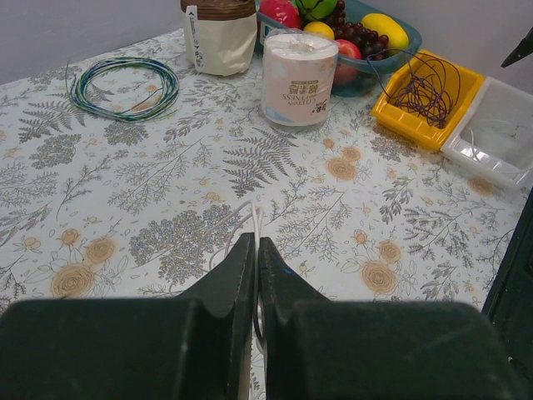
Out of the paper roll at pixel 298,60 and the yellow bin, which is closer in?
The paper roll.
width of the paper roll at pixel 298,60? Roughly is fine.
Approx. 10 centimetres.
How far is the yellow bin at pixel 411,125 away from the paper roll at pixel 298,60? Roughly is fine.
Approx. 21 centimetres.
